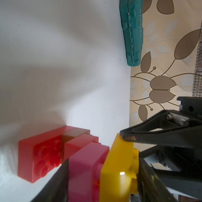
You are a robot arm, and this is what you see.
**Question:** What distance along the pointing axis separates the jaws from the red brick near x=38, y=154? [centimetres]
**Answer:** about 0.6 cm

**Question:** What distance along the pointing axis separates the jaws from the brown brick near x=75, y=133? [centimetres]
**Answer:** about 3.8 cm

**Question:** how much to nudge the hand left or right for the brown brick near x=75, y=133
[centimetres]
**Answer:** 3.4 cm to the left

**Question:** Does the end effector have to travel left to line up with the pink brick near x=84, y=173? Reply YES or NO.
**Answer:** YES

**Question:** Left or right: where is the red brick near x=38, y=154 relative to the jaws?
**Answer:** left

